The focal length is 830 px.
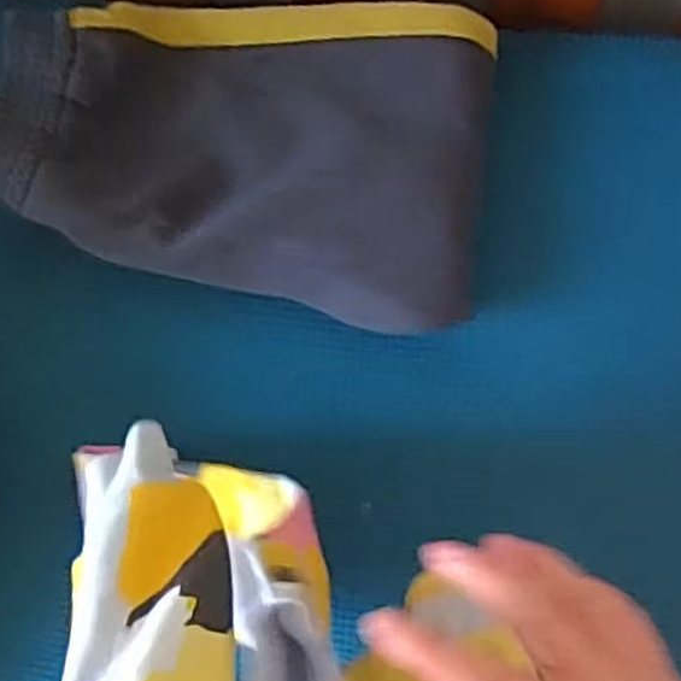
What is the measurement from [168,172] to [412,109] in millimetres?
189

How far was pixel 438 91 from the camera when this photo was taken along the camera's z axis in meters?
0.65

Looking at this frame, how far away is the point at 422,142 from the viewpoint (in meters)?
0.65

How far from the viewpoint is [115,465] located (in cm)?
41.9

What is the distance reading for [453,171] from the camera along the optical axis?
0.65 m

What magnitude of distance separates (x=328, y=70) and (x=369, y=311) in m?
0.19

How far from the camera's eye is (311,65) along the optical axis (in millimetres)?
666

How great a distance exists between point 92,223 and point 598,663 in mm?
479

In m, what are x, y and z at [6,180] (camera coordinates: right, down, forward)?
(-0.231, -0.106, 0.612)

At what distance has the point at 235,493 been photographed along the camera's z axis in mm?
584

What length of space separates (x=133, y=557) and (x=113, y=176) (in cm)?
34.7

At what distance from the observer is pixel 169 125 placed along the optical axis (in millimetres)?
653

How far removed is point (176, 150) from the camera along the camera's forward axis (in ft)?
2.14

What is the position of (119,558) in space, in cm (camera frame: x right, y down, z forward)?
(-10.0, 10.0, 37.0)

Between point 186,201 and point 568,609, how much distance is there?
45.1 centimetres

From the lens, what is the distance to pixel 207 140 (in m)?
0.66

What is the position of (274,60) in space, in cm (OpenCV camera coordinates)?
(-4.8, -20.5, 66.7)
